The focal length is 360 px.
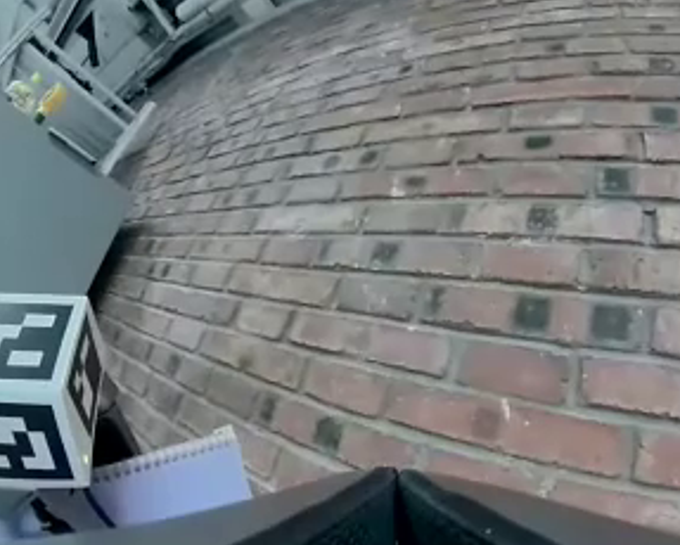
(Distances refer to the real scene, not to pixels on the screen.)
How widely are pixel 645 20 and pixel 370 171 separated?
1.836 ft

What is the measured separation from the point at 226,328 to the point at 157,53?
197.0 cm

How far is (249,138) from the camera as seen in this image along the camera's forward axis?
86.3cm

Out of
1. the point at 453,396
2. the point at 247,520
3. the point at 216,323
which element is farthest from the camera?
the point at 216,323

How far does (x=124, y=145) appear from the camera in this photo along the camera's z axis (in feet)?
4.35

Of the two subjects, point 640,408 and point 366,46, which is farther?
point 366,46

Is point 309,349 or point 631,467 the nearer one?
point 631,467

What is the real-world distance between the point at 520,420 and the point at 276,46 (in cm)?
133.7

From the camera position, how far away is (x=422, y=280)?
417 mm

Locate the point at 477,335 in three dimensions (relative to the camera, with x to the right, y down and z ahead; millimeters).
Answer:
(143, 66, 351)

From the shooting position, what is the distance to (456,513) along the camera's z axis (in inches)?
2.86

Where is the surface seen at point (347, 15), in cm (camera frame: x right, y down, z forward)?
(0.0, -79.4, 98.4)

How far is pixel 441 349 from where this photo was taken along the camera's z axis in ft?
1.20

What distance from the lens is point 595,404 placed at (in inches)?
10.14

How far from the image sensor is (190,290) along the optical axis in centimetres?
69.0

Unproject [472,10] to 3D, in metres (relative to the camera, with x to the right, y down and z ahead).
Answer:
(0.271, -0.582, 0.655)

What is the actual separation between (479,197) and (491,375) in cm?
22.6

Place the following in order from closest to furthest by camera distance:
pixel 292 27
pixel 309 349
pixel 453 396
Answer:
pixel 453 396, pixel 309 349, pixel 292 27

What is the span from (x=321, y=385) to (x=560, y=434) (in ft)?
0.90

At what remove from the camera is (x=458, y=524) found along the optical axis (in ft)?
0.23

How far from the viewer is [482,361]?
33.5cm

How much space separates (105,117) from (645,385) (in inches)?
72.75

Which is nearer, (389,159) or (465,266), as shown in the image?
(465,266)
